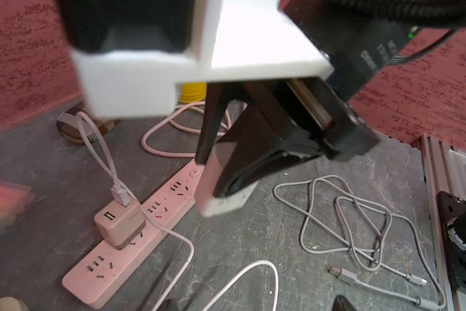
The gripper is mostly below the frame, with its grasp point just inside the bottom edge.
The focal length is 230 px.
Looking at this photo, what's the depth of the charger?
About 23.9 cm
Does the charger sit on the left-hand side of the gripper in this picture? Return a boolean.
True
